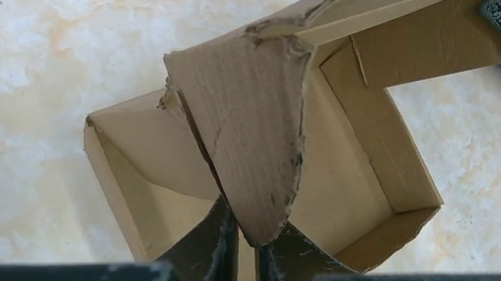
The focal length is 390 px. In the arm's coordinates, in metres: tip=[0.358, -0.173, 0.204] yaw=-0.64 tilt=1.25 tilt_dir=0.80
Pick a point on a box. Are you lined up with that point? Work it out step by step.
Box: pixel (274, 116)
Spot straight below the gripper: (168, 245)
Offset right in the image ≈ -0.017 m (measured parallel to the ground, though from here the point appears right of the landing spot)
Offset up in the image ≈ 0.006 m
Image right, in the arm's axes = (cos(yaw), sin(yaw)) = (cos(-0.64), sin(-0.64)) = (0.802, -0.597)
Image up, in the arm's axes = (-sin(yaw), cos(yaw)) = (0.597, 0.802)
Move = offset right * image right + offset up * image up = -0.017 * (0.802, -0.597) + 0.006 * (0.597, 0.802) = (-0.010, 0.015) m
Target = tip + move = (0.358, -0.173) + (-0.010, 0.015) = (0.348, -0.158) m
Length of the move = sqrt((-0.010)^2 + 0.015^2) = 0.018 m
Lined up (within 0.02 m)? 0.018 < 0.02, so yes
